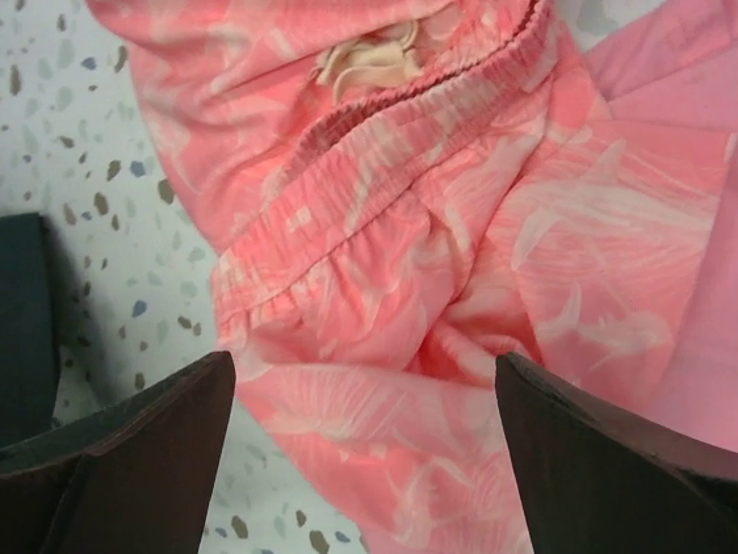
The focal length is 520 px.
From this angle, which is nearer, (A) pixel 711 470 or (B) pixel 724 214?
(A) pixel 711 470

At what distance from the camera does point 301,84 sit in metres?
0.28

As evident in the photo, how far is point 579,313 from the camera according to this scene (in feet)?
0.75

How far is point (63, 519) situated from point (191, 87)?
0.29 metres

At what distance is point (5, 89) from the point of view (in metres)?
0.44

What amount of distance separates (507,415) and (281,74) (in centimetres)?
21.8

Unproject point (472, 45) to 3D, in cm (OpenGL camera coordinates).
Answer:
(4.5, 10.2, -23.1)

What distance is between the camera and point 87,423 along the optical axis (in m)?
0.09

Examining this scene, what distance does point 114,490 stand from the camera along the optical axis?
7.7cm

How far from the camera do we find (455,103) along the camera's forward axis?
236mm

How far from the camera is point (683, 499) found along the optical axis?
0.193ft

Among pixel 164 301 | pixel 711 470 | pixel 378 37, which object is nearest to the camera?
pixel 711 470

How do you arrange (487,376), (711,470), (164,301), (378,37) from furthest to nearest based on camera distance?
(164,301)
(378,37)
(487,376)
(711,470)

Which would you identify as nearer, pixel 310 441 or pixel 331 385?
pixel 331 385

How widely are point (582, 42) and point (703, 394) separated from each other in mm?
178

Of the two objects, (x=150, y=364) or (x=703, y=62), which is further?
(x=150, y=364)

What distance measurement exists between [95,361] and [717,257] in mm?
448

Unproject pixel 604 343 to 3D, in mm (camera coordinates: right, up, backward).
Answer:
(107, -30, -232)

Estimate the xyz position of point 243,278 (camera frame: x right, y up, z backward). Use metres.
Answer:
(-0.072, -0.001, -0.298)

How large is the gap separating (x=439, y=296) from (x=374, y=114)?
3.61 inches

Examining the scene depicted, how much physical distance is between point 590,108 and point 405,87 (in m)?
0.09

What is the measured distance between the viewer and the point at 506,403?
0.442 ft

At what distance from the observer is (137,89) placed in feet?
1.18
